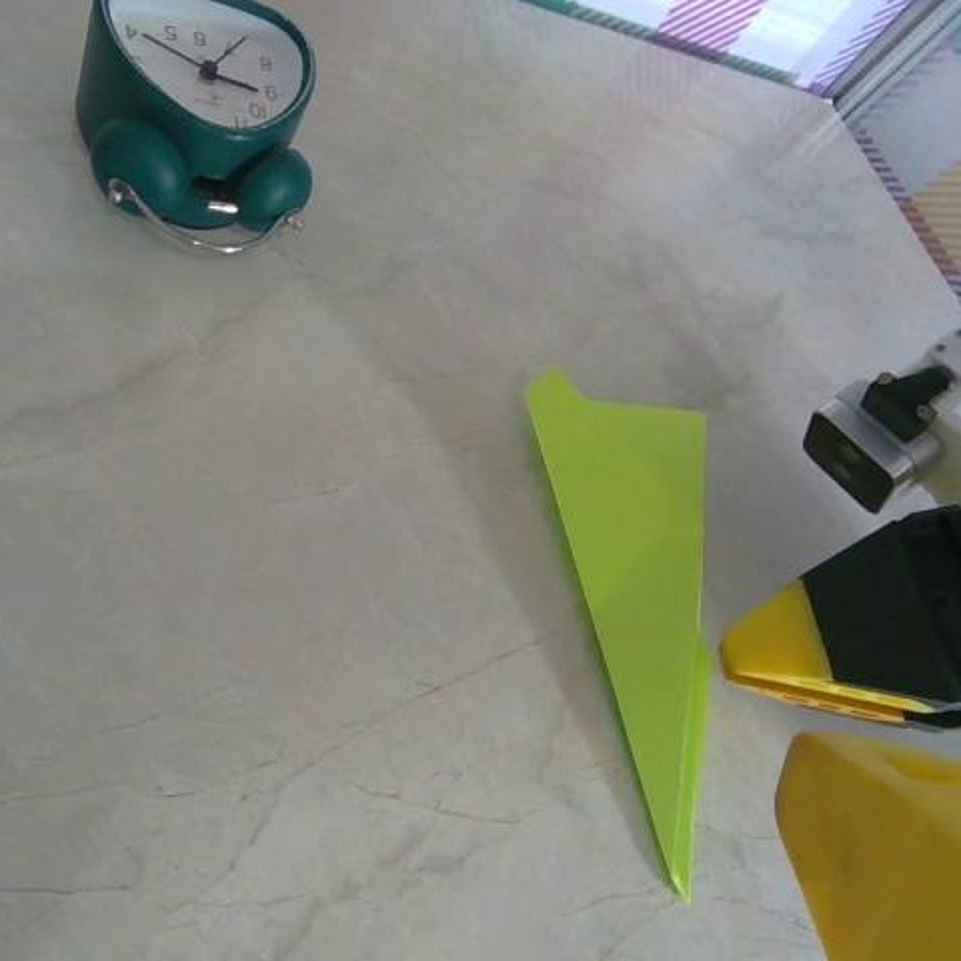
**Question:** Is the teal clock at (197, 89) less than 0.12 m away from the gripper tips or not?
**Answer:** no

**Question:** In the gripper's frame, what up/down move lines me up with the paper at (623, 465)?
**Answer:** down: 0.067 m

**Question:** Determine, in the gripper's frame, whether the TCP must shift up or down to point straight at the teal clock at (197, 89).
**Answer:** up

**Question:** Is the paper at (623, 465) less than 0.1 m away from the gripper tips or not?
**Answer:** no

